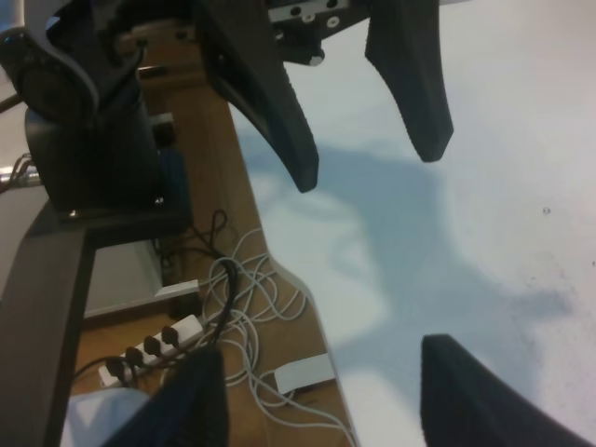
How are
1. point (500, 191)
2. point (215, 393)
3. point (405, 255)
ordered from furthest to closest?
point (500, 191) > point (405, 255) > point (215, 393)

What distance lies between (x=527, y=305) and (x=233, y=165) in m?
1.422

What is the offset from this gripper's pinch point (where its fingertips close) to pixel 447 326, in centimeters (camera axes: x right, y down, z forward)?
(11.3, 5.0, 32.6)

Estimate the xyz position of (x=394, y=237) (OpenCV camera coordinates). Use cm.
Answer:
(8.6, 1.1, 51.6)

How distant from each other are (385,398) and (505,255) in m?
0.176

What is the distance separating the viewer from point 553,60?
71.1 centimetres

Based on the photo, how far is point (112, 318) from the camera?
1.430m

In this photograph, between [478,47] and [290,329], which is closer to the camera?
[478,47]

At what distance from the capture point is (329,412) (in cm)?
122.2

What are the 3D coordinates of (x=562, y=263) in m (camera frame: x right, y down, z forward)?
(0.222, 0.033, 0.485)

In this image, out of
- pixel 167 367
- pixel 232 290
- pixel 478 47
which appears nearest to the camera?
pixel 478 47

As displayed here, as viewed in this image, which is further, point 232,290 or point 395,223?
point 232,290

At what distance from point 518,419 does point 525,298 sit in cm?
40.9

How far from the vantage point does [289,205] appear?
0.550m

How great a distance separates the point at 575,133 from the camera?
1.995ft

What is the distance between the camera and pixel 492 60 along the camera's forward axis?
0.717 metres

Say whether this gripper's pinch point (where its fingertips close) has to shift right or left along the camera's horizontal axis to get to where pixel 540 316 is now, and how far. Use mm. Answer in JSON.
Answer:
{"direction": "right", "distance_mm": 186}

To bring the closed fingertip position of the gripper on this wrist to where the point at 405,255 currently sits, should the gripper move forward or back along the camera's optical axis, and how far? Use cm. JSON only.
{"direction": "forward", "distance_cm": 37.9}

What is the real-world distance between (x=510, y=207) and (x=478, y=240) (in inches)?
2.24

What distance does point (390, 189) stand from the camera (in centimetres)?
56.0

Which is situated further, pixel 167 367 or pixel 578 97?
pixel 167 367

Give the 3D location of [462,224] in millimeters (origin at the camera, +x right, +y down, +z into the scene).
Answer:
(149, 0, 522)

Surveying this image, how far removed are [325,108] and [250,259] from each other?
0.908 metres

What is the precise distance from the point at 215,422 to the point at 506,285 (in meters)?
0.410

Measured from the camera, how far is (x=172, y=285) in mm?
1462

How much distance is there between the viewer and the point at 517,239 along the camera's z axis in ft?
1.661

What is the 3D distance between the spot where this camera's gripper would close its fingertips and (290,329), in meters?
1.273
